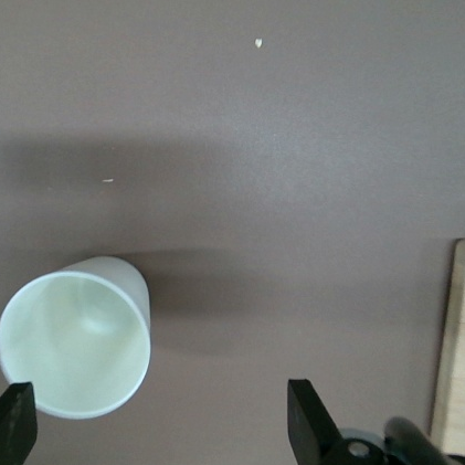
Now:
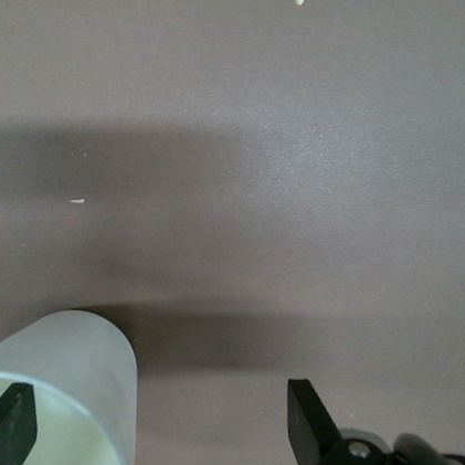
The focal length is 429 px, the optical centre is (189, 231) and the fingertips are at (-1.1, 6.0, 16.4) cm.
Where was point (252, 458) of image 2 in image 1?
[230, 364]
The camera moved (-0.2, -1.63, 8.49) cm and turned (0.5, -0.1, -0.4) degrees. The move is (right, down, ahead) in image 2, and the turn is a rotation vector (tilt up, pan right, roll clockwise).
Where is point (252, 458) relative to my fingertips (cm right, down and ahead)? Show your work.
Match in image 1: (230, 364)
Lens distortion: small
Corrected for the turn = (230, 364) rotated by (-0.5, 0.1, 0.4) degrees = (230, 368)
Shift in y = 368 - 458 = -90 px
Pixels from centre = 368 - 231 = 137 px
Depth = (focal length * move down - pixels from centre * move ahead) / shift = (429 * (-1.63) - 137 * 8.49) / (-90) = (-699.27 - 1163.13) / (-90) = -1862.4 / (-90) = 20.7 cm
Right of the camera ~ 3.1 cm
Down from the camera ~ 11.1 cm
Offset = (right, down, depth) - fingertips = (3.1, 11.1, 20.7) - (-1.1, 6.0, 16.4) = (4.2, 5.1, 4.3) cm
Between the fingers? no
